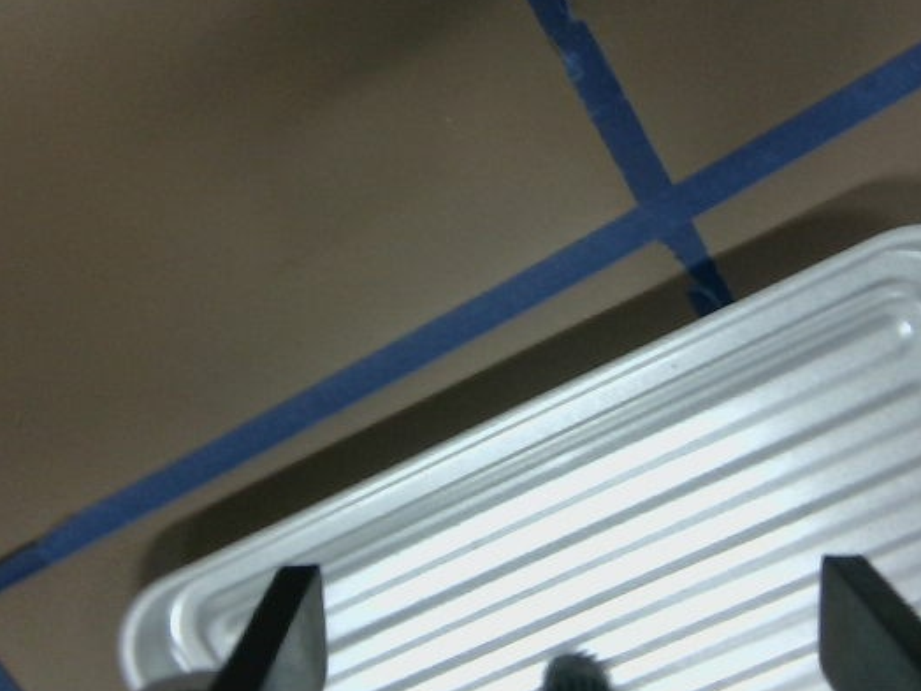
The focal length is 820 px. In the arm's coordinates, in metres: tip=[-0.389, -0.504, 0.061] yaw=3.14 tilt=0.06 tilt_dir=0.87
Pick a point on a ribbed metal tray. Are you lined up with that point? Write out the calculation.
Ribbed metal tray: at (645, 517)
Where the gripper would land: (559, 462)
Error right in the image ≈ 0.023 m
Error up in the image ≈ -0.016 m
Image right, in the arm's axes = (cos(yaw), sin(yaw)) = (cos(3.14), sin(3.14)) = (-1.000, 0.002)
Image up, in the arm's axes = (-sin(yaw), cos(yaw)) = (-0.002, -1.000)
Move = error right × image right + error up × image up = 0.023 × (-1.000, 0.002) + (-0.016) × (-0.002, -1.000) = (-0.023, 0.016) m
New position = tip + move = (-0.389, -0.504) + (-0.023, 0.016) = (-0.412, -0.488) m
Length of the move = √((-0.023)² + 0.016²) = 0.028 m
Lined up (within 0.02 m)? 0.028 ≥ 0.02, so no
